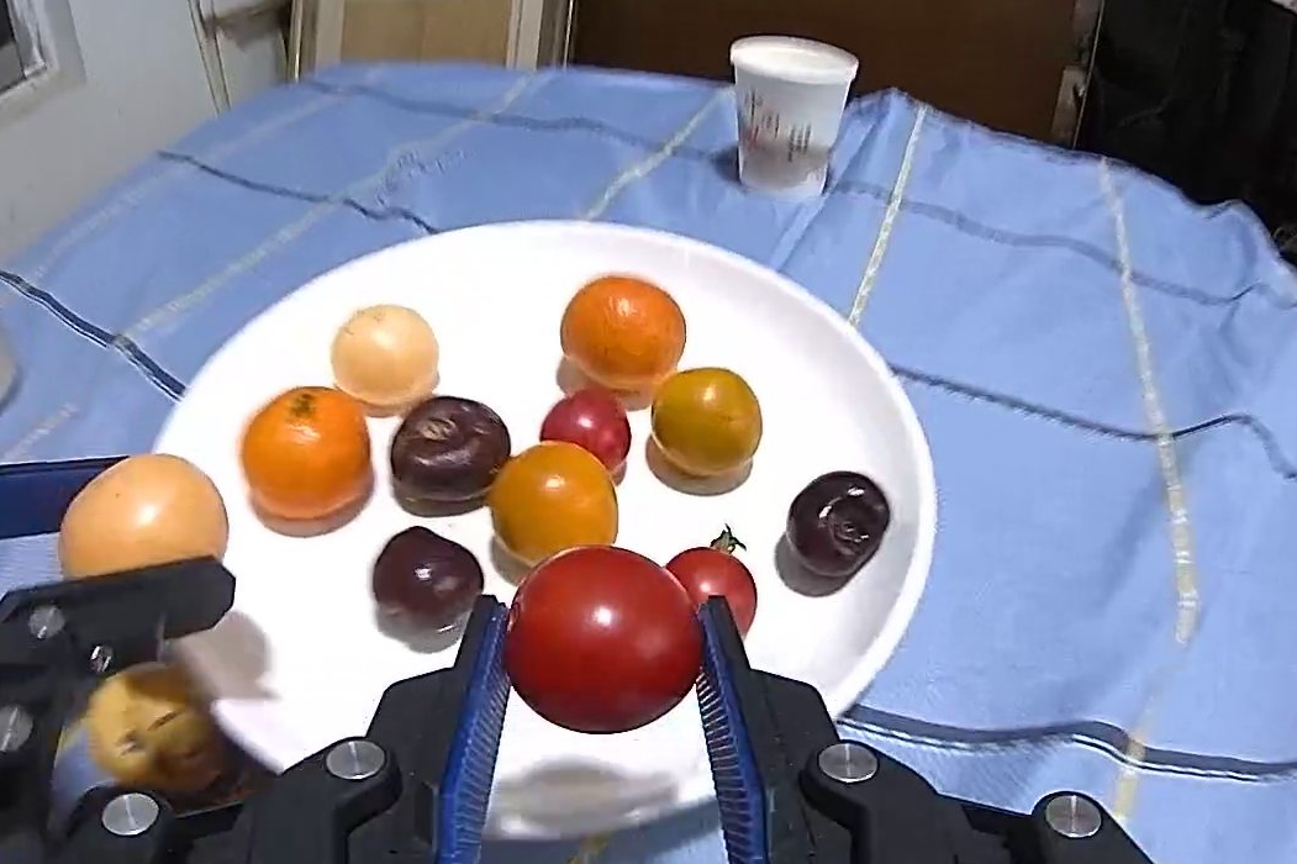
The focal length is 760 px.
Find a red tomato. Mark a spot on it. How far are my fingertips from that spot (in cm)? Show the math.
Where the fingertips would meet: at (611, 636), depth ≈ 12.9 cm
Red tomato: at (602, 641), depth ≈ 10.4 cm
Forward = object depth − fingertip depth = 10.4 − 12.9 = -2.5 cm
Right of the fingertips ≈ -0.1 cm
Down from the fingertips ≈ -0.6 cm
Distance = √(forward² + right² + down²) = √((-2.5)² + (-0.1)² + (-0.6)²) = 2.6 cm
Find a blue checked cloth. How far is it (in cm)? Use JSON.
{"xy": [1186, 607], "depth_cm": 19.7}
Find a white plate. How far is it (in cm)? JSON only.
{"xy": [301, 663], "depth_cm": 20.2}
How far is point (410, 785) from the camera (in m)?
0.075
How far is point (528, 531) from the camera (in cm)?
21.2
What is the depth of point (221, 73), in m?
1.309
